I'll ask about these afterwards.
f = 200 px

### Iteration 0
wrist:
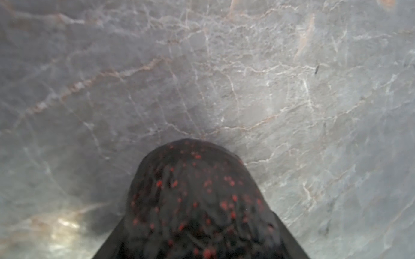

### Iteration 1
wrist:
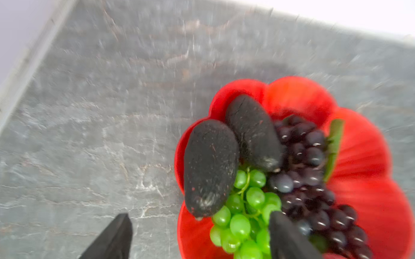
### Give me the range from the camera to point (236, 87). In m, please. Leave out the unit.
0.256

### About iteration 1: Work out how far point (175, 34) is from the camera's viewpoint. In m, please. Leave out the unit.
0.324

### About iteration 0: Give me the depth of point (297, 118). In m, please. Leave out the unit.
0.133

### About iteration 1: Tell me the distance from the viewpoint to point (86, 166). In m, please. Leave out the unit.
0.259

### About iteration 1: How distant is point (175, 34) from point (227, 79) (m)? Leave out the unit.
0.116

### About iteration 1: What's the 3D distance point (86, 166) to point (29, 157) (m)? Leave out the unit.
0.077

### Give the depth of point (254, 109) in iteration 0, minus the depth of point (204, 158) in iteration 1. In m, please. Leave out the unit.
-0.075

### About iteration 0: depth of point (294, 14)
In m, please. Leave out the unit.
0.117

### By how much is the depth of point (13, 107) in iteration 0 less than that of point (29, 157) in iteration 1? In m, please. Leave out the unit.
0.179

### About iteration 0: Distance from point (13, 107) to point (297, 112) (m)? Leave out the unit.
0.147

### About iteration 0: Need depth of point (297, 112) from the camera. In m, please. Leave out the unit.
0.132

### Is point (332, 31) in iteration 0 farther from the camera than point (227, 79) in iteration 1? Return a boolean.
false

